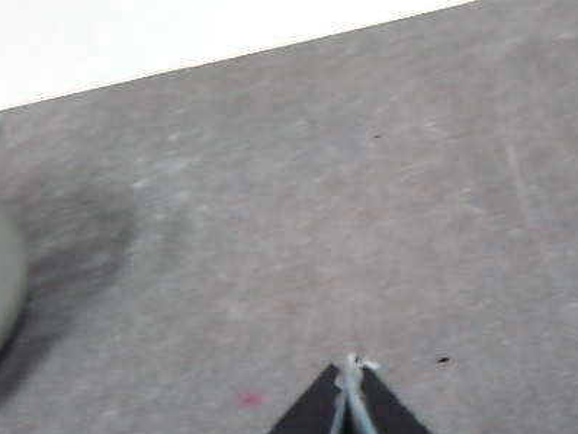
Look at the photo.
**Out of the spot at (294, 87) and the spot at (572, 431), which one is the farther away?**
spot at (294, 87)

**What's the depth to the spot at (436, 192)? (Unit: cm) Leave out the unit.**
40.3

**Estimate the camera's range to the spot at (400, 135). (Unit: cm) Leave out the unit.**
48.2

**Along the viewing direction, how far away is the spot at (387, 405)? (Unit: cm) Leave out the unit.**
10.4

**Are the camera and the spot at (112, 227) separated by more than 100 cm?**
no

